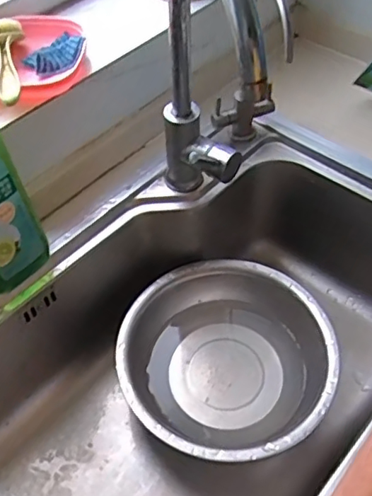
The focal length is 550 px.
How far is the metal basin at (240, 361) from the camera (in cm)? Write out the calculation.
Endpoints: (115, 361), (339, 361)
Real size: about 29.7 cm
Apparent size = 339 - 115 = 224 px
Distance from the camera = focal length * real size / apparent size = 550 * 29.7 / 224 = 72.9 cm
